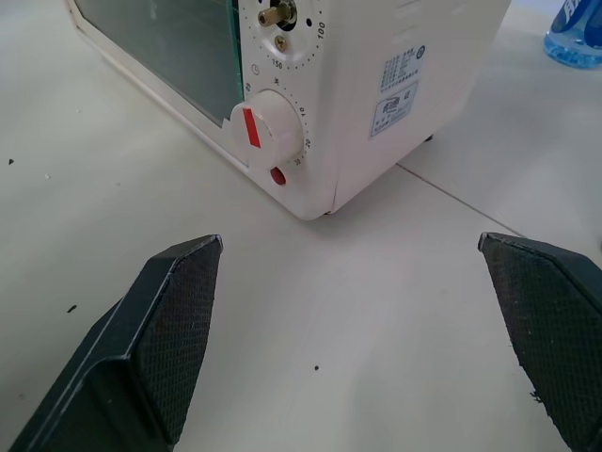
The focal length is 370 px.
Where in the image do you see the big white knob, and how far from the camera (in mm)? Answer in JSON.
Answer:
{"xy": [268, 132], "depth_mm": 178}

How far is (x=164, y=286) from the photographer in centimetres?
7.0

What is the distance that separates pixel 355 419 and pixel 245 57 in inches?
7.27

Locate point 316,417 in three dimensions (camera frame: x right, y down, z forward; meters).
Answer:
(0.010, 0.092, 0.177)

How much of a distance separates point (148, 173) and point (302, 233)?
12.8 centimetres

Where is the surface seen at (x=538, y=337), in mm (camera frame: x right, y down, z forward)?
(50, 23, 76)

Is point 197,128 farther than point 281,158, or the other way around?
point 197,128

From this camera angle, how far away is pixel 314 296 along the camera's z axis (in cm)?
21.8

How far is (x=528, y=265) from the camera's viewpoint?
3.18 inches

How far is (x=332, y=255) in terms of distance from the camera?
0.236 m

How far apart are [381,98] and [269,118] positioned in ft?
0.193

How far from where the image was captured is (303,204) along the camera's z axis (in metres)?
0.217

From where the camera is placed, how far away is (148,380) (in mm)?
61

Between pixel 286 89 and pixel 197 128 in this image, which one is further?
pixel 197 128

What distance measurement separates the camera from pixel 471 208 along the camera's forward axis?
0.273 m

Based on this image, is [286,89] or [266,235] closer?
[286,89]

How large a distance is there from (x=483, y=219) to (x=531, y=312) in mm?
204

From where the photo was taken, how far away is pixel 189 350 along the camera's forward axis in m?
0.076
